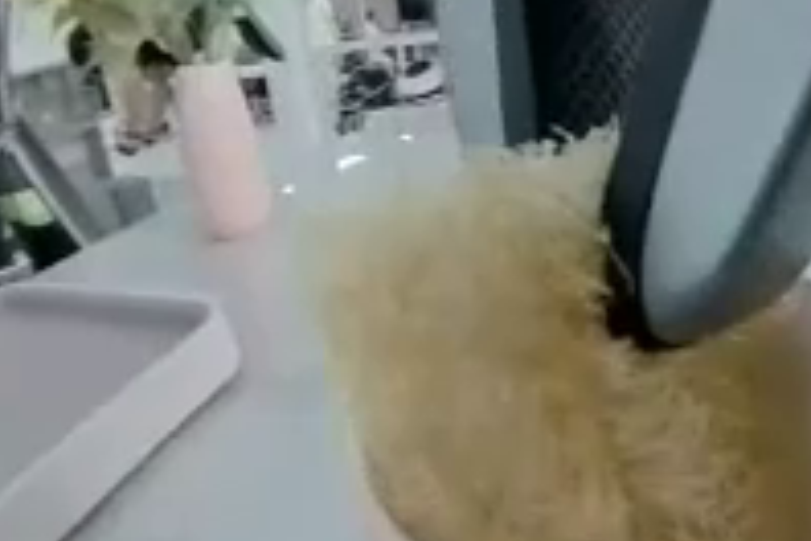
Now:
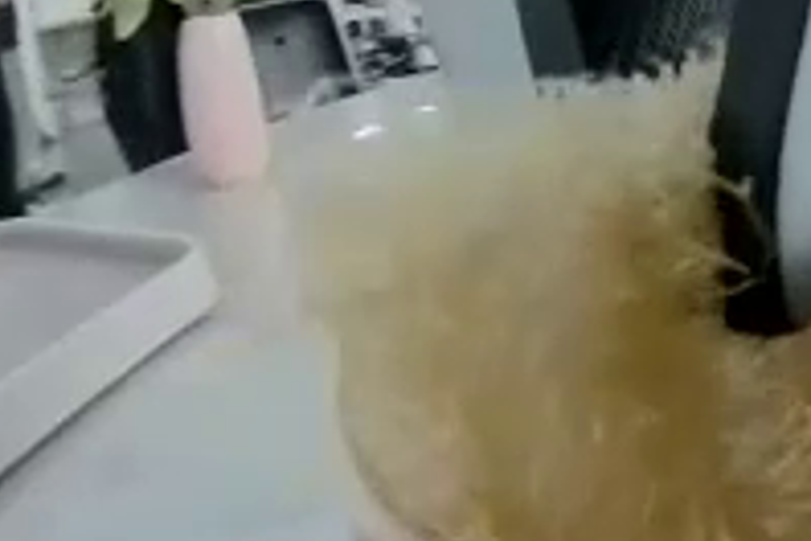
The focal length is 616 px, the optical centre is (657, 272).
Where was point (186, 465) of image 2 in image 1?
[233, 540]
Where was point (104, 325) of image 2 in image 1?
[129, 397]
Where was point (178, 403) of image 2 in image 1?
[214, 474]
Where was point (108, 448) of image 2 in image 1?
[146, 527]
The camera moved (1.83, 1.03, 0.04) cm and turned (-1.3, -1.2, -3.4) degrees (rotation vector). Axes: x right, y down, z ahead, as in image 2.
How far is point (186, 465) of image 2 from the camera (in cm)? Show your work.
Same point in image 1: (233, 540)
Lens distortion: too large to triangulate
Estimated depth ≈ 16.9 cm
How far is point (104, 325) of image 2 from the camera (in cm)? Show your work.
Same point in image 1: (129, 397)
Lens distortion: too large to triangulate
Estimated depth ≈ 19.3 cm
